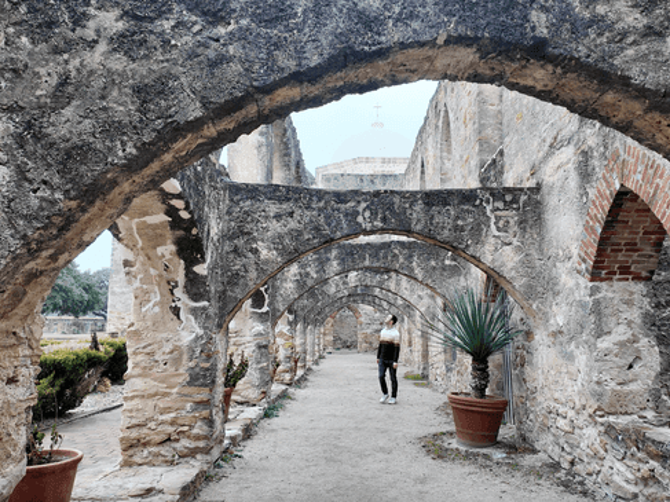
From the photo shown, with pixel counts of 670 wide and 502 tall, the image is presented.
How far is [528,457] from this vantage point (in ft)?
18.0

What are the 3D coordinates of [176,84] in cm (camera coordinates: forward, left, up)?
(190, 55, 58)

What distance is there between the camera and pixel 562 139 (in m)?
5.26

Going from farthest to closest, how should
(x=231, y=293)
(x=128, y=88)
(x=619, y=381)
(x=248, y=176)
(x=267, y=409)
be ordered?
(x=248, y=176), (x=267, y=409), (x=231, y=293), (x=619, y=381), (x=128, y=88)

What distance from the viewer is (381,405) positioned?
31.1 feet

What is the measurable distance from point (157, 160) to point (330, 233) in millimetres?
3784

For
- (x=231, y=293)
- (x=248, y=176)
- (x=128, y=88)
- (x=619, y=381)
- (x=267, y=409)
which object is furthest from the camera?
(x=248, y=176)

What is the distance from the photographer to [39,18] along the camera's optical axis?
190 centimetres

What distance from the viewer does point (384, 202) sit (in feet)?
19.0

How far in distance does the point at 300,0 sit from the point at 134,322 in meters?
3.88

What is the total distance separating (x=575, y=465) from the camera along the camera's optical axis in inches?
190

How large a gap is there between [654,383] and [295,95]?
13.3 ft

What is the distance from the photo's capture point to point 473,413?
5.94 metres

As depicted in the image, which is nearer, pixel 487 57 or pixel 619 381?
pixel 487 57

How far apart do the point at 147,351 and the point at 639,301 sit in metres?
4.36

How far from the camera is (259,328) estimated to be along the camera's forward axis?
8891mm

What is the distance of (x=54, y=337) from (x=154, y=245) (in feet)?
52.3

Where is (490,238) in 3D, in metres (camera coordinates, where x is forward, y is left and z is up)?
(5.72, -1.66, 0.13)

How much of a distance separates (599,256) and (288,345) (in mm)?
8405

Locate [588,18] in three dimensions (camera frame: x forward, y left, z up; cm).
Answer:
(192, -91, 83)

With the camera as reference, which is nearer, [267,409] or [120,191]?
[120,191]

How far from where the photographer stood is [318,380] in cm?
1371

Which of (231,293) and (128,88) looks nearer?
(128,88)
